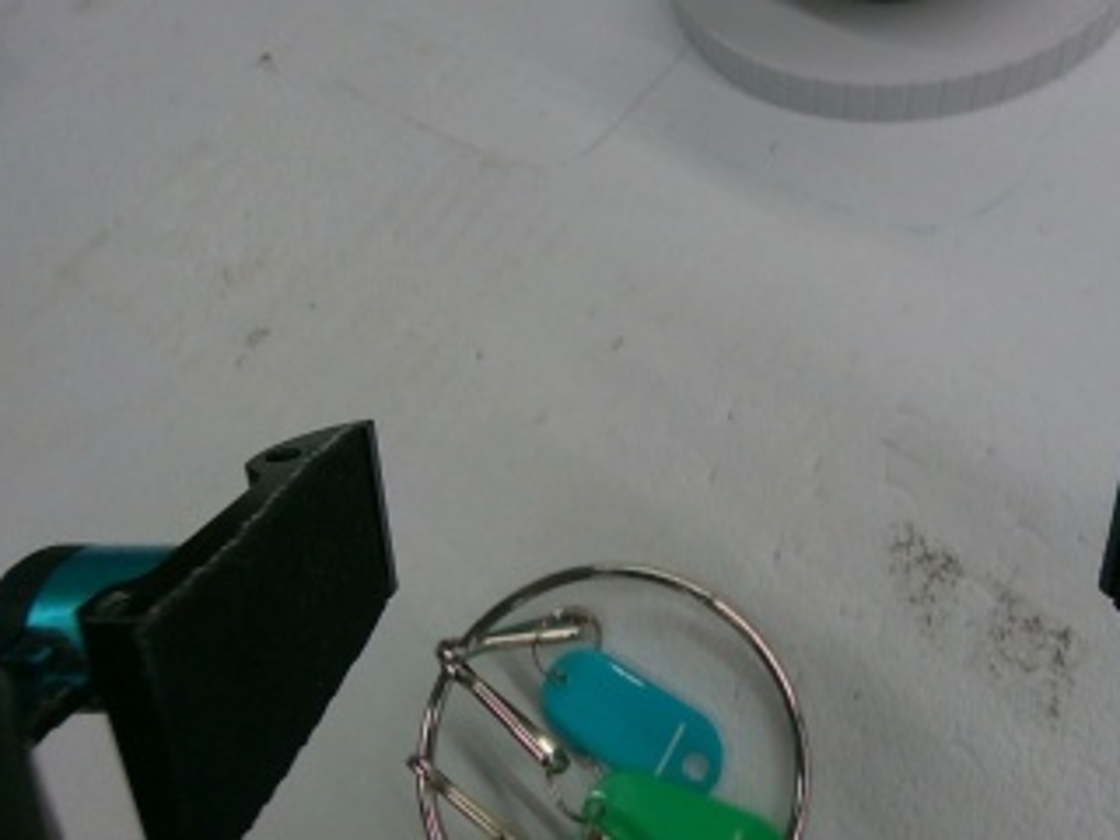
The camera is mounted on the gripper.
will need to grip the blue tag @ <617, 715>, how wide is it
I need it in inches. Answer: 0.8 inches
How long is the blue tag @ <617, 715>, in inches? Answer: 1.8 inches
